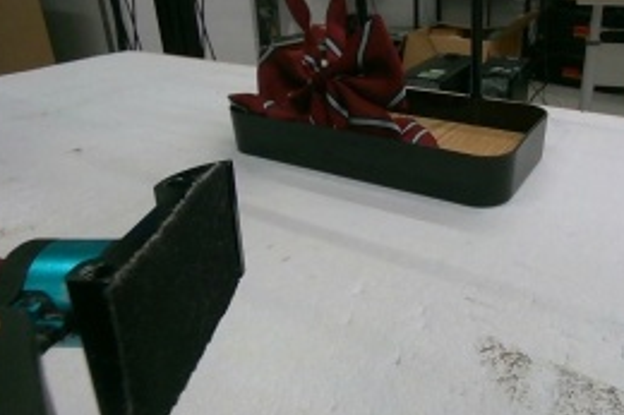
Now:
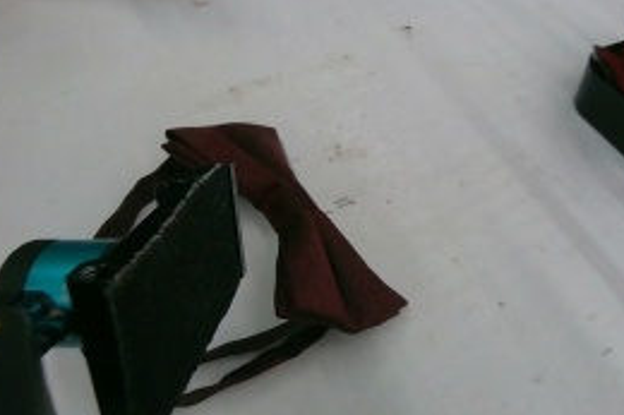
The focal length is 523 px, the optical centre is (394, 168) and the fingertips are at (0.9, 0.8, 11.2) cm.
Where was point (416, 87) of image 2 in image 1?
[88, 178]
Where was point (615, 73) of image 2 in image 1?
[251, 107]
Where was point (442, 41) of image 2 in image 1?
[113, 149]
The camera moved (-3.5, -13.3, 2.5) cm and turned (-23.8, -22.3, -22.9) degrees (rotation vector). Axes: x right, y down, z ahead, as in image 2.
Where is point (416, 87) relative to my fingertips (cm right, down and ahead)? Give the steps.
Match in image 1: (88, 178)
Lens distortion: small
With the camera's turn undone = (88, 178) rotated by (23.8, 22.3, 22.9) degrees = (361, -116)
Disparity in y = -116 − 87 = -203 px
Pixels from centre = -116 − 168 = -284 px
Depth = (focal length × move down − pixels from centre × move ahead) / disparity = (523 × (-13.3) − (-284) × 2.5) / (-203) = (-6955.9 − (-710)) / (-203) = -6245.9 / (-203) = 30.8 cm
Right of the camera = (x − centre x) × depth / focal length = (416 − 394) × 30.8 / 523 = 1.3 cm
Down from the camera = (y − centre y) × depth / focal length = (87 − 168) × 30.8 / 523 = -4.8 cm
From the fingertips = (right, down, depth) − fingertips = (1.3, -4.8, 30.8) − (0.9, 0.8, 11.2) = (0.4, -5.6, 19.6) cm
Between the fingers? no
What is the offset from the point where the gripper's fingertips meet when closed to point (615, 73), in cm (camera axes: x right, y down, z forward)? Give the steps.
Match in image 1: (251, 107)
Lens distortion: small
With the camera's turn undone = (251, 107) rotated by (23.8, 22.3, 22.9) degrees = (538, -150)
Disparity in y = -150 − 73 = -223 px
Pixels from centre = -150 − 168 = -318 px
Depth = (focal length × move down − pixels from centre × move ahead) / disparity = (523 × (-13.3) − (-318) × 2.5) / (-223) = (-6955.9 − (-795)) / (-223) = -6160.9 / (-223) = 27.6 cm
Right of the camera = (x − centre x) × depth / focal length = (615 − 394) × 27.6 / 523 = 11.7 cm
Down from the camera = (y − centre y) × depth / focal length = (73 − 168) × 27.6 / 523 = -5.0 cm
From the fingertips = (right, down, depth) − fingertips = (11.7, -5.0, 27.6) − (0.9, 0.8, 11.2) = (10.8, -5.8, 16.4) cm
Between the fingers? no
